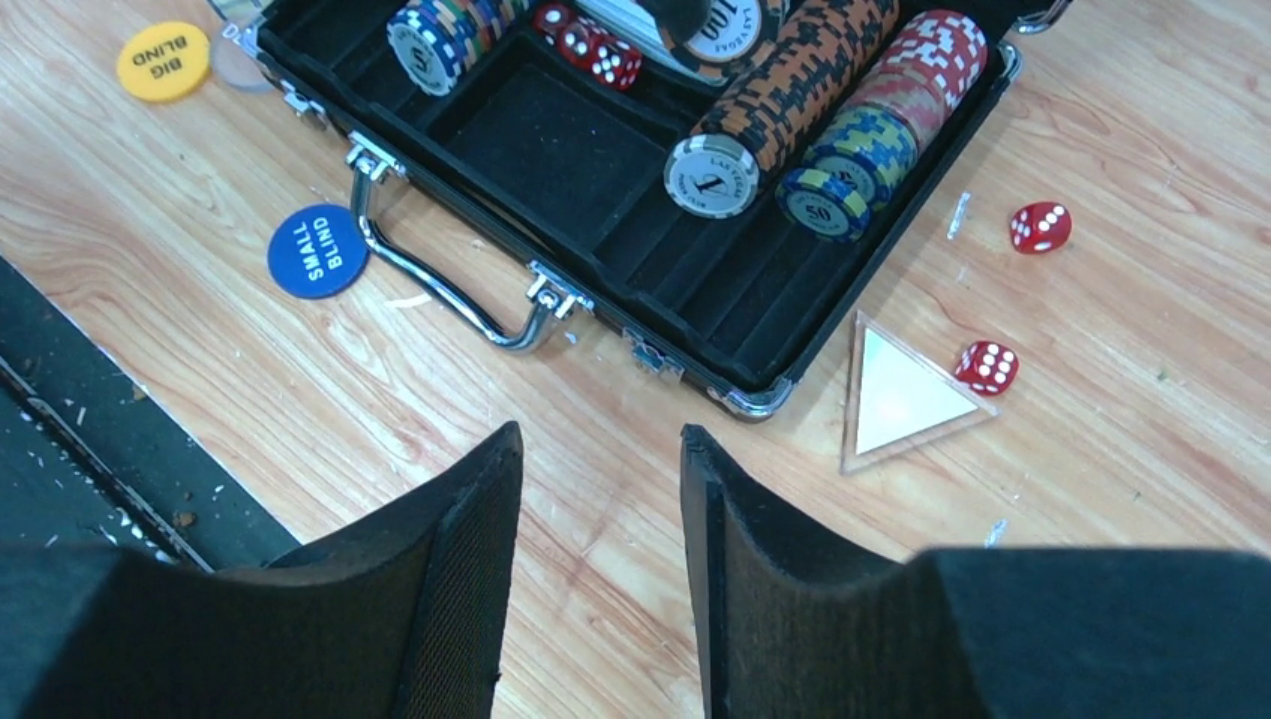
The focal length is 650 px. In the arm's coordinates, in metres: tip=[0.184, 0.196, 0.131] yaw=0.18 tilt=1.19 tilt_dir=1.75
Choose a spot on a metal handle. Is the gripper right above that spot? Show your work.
Metal handle: pixel (451, 292)
Where the gripper would land: (621, 496)
Gap right in the picture ≈ -0.074 m
Gap up in the picture ≈ 0.087 m
Picture right, in the arm's axes = (cos(yaw), sin(yaw)) = (cos(0.18), sin(0.18)) = (0.984, 0.179)
Picture up, in the arm's axes = (-sin(yaw), cos(yaw)) = (-0.179, 0.984)
Move = gap right * picture right + gap up * picture up = -0.074 * (0.984, 0.179) + 0.087 * (-0.179, 0.984) = (-0.088, 0.072) m
New position = tip + move = (0.184, 0.196) + (-0.088, 0.072) = (0.096, 0.268) m
Distance to move = sqrt((-0.088)^2 + 0.072^2) = 0.114 m
Lined up (within 0.02 m)? 0.114 >= 0.02, so no
